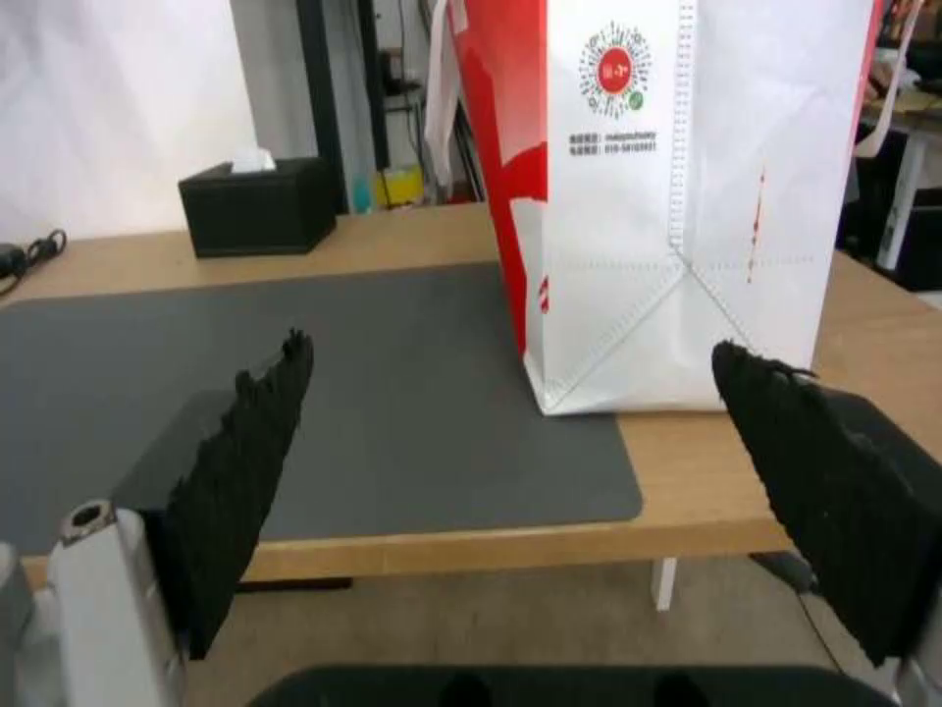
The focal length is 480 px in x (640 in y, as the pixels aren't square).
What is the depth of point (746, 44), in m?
0.308
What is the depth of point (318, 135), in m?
1.012
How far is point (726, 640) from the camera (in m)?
1.143
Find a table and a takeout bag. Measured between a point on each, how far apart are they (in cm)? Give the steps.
Table: pixel (884, 343), depth ≈ 44.9 cm
Takeout bag: pixel (678, 197), depth ≈ 33.6 cm
Offset in the image plane ≈ 25.6 cm
Depth offset = 44.9 − 33.6 = 11.3 cm
Distance = √(offset in the image plane² + depth offset²) = √(25.6² + 11.3²) = 28.0 cm
